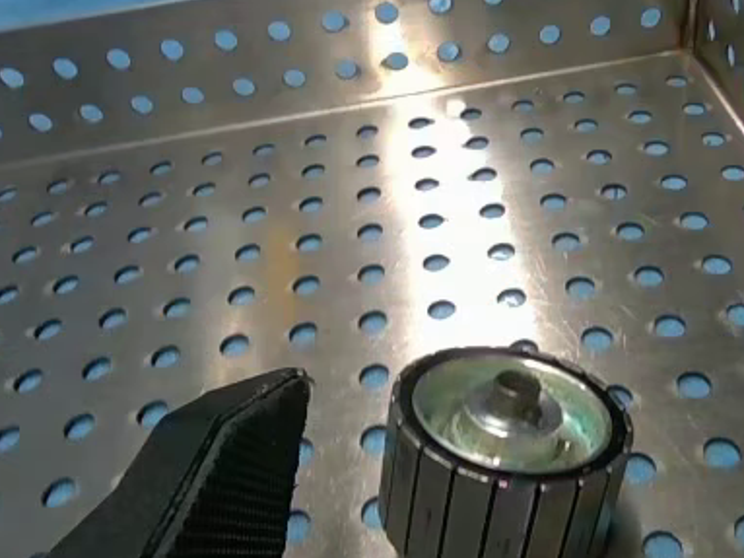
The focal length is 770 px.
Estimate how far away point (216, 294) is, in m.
0.182
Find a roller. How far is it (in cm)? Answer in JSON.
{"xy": [504, 471], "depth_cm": 10.5}
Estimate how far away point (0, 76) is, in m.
0.213
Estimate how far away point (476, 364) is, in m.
0.125
